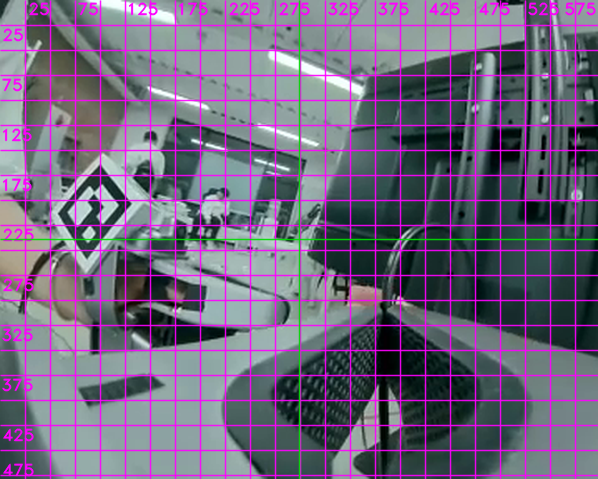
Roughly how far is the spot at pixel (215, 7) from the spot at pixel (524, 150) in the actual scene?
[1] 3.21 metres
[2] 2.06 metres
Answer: 1
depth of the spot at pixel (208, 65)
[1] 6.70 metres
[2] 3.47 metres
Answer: 2
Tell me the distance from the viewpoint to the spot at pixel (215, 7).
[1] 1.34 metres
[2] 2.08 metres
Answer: 2
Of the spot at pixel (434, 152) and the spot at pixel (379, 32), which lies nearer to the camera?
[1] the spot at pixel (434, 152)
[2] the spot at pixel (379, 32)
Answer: 1
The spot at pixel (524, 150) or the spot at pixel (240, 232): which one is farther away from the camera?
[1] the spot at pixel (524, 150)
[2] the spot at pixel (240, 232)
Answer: 2
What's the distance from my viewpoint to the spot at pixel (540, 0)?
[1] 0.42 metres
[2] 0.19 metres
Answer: 2
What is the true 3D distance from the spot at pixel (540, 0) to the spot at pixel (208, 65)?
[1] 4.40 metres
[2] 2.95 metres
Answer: 1
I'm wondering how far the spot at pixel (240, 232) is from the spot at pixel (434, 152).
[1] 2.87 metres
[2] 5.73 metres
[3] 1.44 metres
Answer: 2
